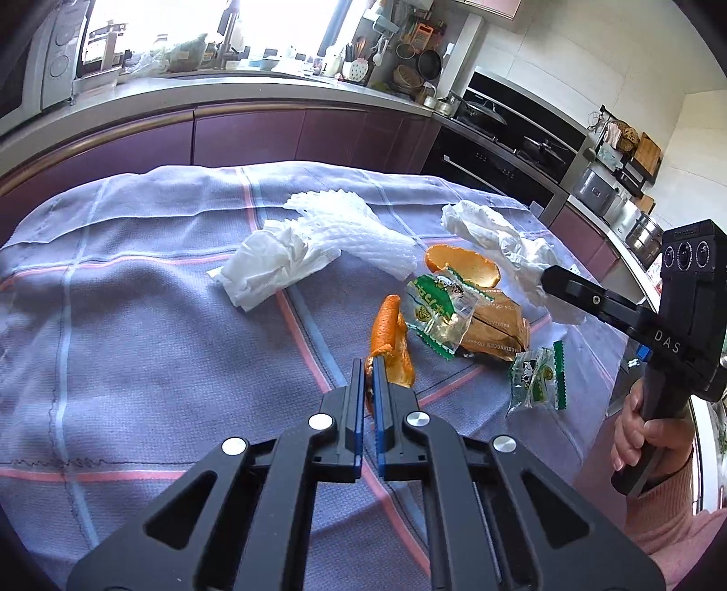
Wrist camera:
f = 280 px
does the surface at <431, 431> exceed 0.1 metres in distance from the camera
no
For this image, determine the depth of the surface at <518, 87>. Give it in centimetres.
130.8 centimetres
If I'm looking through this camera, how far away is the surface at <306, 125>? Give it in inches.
26.5 inches
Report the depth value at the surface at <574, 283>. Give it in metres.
0.137 metres
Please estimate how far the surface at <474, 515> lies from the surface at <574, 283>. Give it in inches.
5.9 inches
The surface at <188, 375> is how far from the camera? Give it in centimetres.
12.4 centimetres
